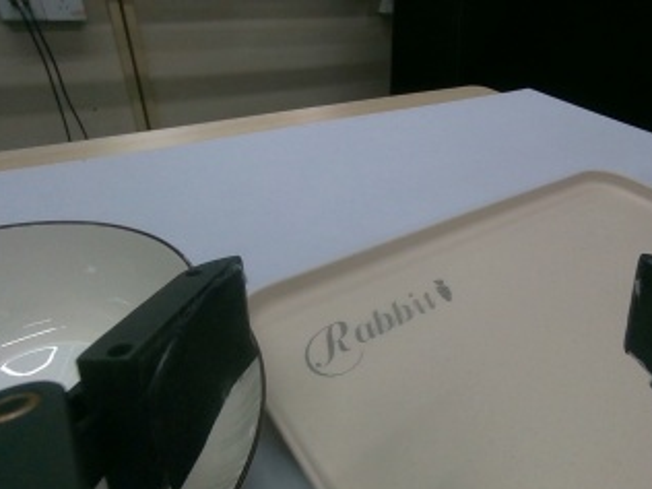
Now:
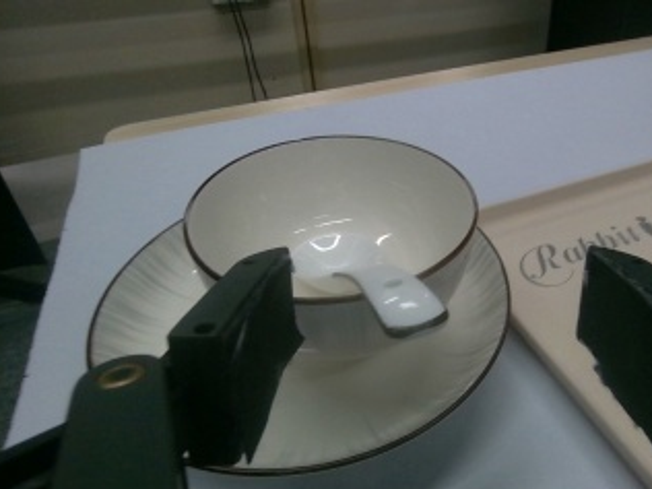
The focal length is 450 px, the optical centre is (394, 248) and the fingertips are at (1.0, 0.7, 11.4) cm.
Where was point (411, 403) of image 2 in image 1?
out of view
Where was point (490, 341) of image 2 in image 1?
[234, 471]
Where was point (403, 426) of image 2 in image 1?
out of view
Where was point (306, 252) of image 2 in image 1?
out of view
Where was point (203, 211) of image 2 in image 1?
out of view
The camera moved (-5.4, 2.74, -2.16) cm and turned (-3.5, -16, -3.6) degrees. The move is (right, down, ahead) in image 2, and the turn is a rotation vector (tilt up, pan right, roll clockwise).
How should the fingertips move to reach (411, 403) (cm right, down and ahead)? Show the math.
Same point in image 1: out of view, so can't triangulate
Depth by eye ≈ 17.5 cm
Right of the camera = (x - centre x) × depth / focal length = (411 - 394) × 17.5 / 450 = 0.7 cm
Down from the camera = (y - centre y) × depth / focal length = (403 - 248) × 17.5 / 450 = 6.0 cm
Offset = (right, down, depth) - fingertips = (0.7, 6.0, 17.5) - (1.0, 0.7, 11.4) = (-0.3, 5.3, 6.1) cm
Would the fingertips close on that exact spot? no
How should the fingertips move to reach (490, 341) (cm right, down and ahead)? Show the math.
Same point in image 1: (234, 471)
Lens distortion: small
Without the rotation = (234, 471) rotated by (3.5, 16, 3.6) degrees = (357, 420)
Disparity in x = 357 - 490 = -133 px
Pixels from centre = 357 - 394 = -37 px
Depth = (focal length × move right - pixels from centre × move ahead) / disparity = (450 × (-5.4) - (-37) × (-2.16)) / (-133) = (-2430 - 79.92) / (-133) = -2509.92 / (-133) = 18.9 cm
Right of the camera = (x - centre x) × depth / focal length = (490 - 394) × 18.9 / 450 = 4.0 cm
Down from the camera = (y - centre y) × depth / focal length = (341 - 248) × 18.9 / 450 = 3.9 cm
Offset = (right, down, depth) - fingertips = (4.0, 3.9, 18.9) - (1.0, 0.7, 11.4) = (3.0, 3.2, 7.5) cm
Would the fingertips close on that exact spot? no
